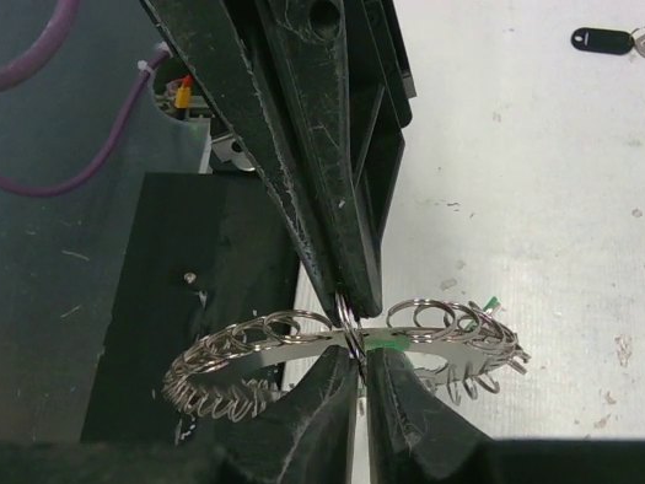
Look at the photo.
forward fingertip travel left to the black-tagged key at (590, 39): 13.6 in
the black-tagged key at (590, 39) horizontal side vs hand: right
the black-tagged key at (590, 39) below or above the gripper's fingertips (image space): above
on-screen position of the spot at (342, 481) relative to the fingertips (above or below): below
